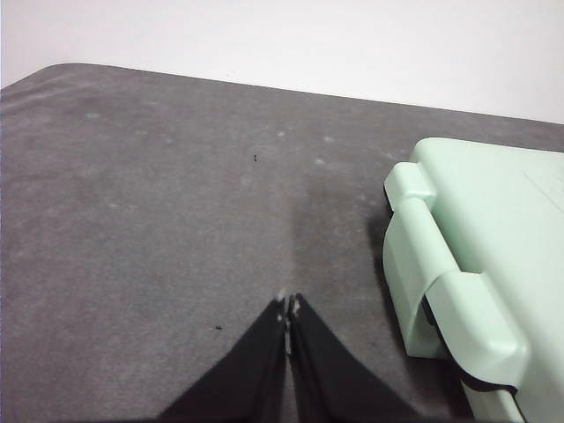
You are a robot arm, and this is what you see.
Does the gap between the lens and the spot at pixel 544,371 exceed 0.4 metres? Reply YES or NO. NO
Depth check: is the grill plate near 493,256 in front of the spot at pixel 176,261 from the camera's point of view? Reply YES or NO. YES
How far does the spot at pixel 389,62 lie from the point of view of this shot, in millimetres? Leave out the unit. 658
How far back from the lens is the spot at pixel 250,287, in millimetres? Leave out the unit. 285
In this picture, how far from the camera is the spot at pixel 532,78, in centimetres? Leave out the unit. 67.3
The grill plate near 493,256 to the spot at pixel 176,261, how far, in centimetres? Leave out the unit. 21.0
